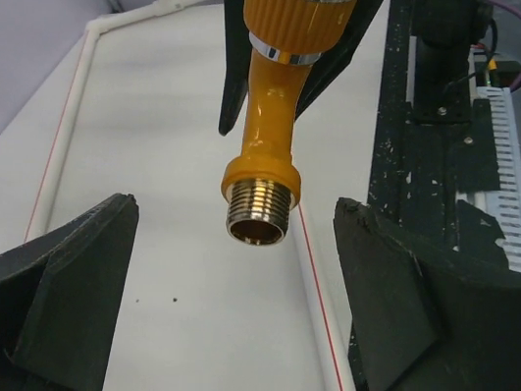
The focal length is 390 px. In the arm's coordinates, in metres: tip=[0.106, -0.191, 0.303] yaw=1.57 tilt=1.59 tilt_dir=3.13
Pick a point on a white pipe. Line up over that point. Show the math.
White pipe: pixel (333, 356)
Where the gripper would land: (316, 368)
Error right in the picture ≈ 0.018 m
Error up in the picture ≈ 0.005 m
Picture right, in the arm's axes = (cos(yaw), sin(yaw)) = (cos(1.57), sin(1.57)) = (0.001, 1.000)
Picture up, in the arm's axes = (-sin(yaw), cos(yaw)) = (-1.000, 0.001)
Move = error right × picture right + error up × picture up = 0.018 × (0.001, 1.000) + 0.005 × (-1.000, 0.001) = (-0.005, 0.018) m
Target = tip + move = (0.106, -0.191) + (-0.005, 0.018) = (0.101, -0.173) m
Length of the move = √((-0.005)² + 0.018²) = 0.019 m
Lined up to begin with (within 0.02 m)? 0.019 < 0.02, so yes
